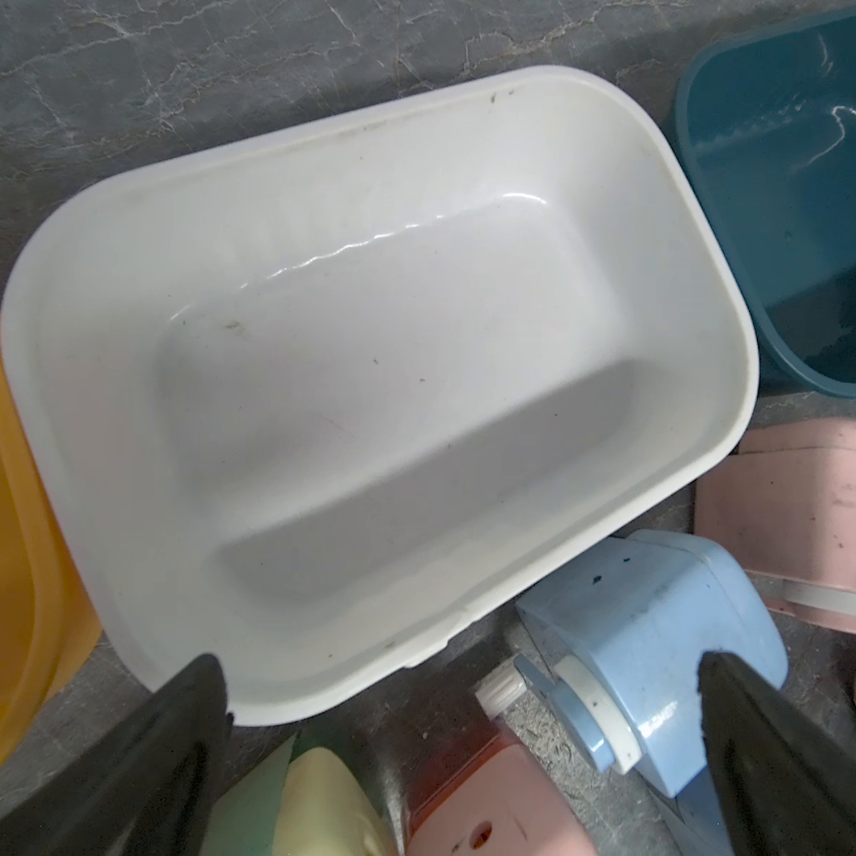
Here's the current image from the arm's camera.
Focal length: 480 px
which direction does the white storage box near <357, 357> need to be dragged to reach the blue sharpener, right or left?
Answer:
right
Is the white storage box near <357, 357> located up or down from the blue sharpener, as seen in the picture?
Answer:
up
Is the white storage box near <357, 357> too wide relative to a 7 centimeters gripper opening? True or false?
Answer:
true
